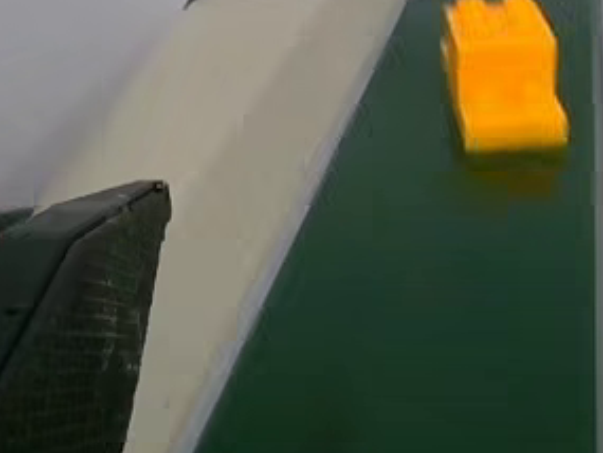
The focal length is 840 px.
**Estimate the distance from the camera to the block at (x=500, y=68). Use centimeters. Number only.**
24

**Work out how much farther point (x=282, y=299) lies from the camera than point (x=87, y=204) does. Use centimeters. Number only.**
10

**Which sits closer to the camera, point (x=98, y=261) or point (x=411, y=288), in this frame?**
point (x=98, y=261)

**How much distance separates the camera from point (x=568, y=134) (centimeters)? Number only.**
23

